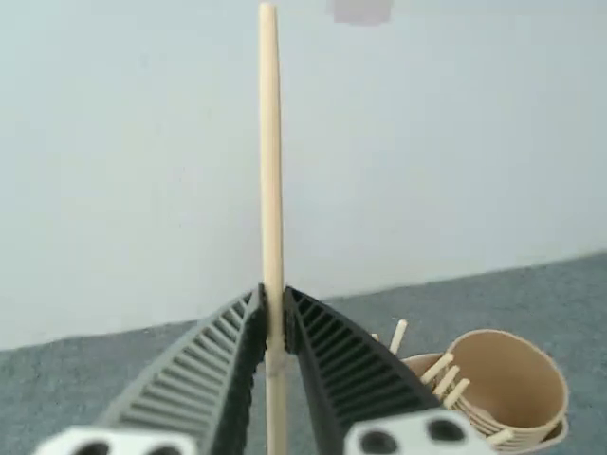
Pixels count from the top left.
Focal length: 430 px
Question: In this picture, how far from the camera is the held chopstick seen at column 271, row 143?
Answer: Approximately 0.127 m

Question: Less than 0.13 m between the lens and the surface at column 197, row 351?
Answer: Yes

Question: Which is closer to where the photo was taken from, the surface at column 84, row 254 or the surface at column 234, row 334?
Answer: The surface at column 234, row 334

